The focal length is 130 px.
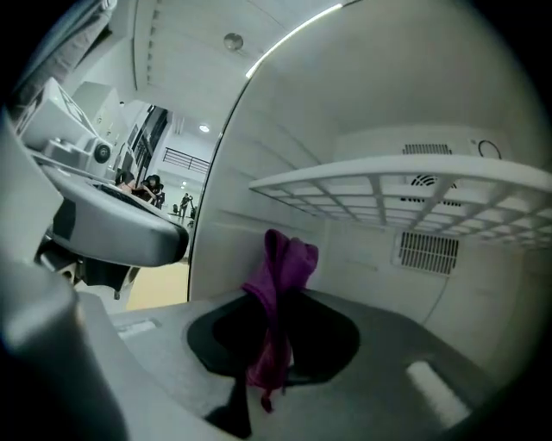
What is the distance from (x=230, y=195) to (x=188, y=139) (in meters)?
5.008

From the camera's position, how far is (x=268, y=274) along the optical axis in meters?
0.092

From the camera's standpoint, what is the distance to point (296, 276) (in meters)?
0.094

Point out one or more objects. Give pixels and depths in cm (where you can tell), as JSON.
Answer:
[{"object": "cloth", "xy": [280, 280], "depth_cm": 9.2}, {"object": "wire shelf", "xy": [405, 185]}, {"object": "vent grille", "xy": [429, 252]}]

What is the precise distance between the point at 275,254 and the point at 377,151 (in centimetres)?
25.2

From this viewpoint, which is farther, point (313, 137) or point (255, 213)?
point (313, 137)

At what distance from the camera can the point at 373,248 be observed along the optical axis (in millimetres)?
175

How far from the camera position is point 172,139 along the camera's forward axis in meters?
3.182

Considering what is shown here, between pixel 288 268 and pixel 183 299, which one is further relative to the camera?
pixel 183 299

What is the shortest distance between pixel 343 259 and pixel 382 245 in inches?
2.65

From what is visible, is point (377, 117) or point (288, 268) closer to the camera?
point (288, 268)

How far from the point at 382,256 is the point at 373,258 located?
0.046 ft

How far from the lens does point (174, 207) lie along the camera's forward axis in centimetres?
372.7

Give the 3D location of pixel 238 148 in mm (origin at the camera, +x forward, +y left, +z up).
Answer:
(117, 39, 72)

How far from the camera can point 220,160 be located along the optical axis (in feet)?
0.358

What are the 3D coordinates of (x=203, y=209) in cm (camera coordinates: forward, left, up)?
(10.6, 6.5, 0.9)

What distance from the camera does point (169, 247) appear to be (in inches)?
2.40

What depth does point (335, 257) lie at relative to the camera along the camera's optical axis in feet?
0.704
